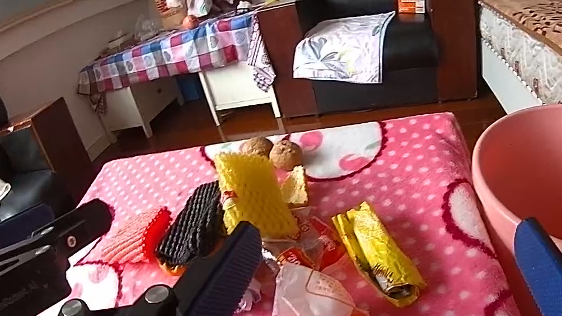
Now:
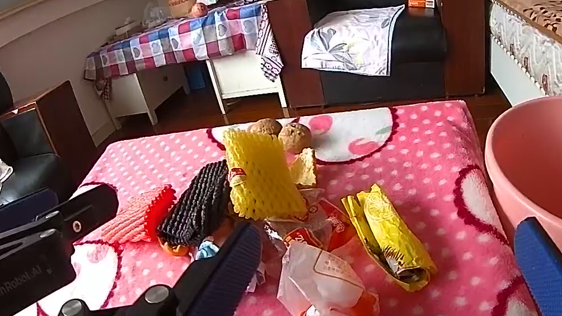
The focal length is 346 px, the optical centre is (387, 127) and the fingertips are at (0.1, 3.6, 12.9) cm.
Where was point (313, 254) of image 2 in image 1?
[304, 273]
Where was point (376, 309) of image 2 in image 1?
out of view
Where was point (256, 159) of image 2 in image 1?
[247, 181]
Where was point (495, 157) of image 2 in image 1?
[482, 170]
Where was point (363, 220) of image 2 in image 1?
[353, 238]
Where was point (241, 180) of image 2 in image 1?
[234, 203]
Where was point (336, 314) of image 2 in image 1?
out of view
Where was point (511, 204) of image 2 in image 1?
[497, 217]
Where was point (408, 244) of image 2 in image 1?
[397, 261]
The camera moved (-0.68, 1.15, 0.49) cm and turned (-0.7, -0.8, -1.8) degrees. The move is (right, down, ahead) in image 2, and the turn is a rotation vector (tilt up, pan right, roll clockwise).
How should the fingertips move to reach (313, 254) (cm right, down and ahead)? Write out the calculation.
Match in image 1: (304, 273)
Lens distortion: too large to triangulate
Depth ≈ 19.4 cm
Right of the camera ≈ -4.5 cm
Down from the camera ≈ 7.6 cm
Offset = (right, down, depth) - fingertips = (-4.5, 7.6, 19.4) - (0.1, 3.6, 12.9) = (-4.6, 4.0, 6.5) cm
Between the fingers? no
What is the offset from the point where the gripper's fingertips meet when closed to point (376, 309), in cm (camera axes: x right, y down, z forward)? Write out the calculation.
Match in image 1: out of view, so can't triangulate
Depth ≈ 18.2 cm
Right of the camera ≈ -0.7 cm
Down from the camera ≈ 10.6 cm
Offset = (right, down, depth) - fingertips = (-0.7, 10.6, 18.2) - (0.1, 3.6, 12.9) = (-0.8, 7.0, 5.3) cm
Between the fingers? no
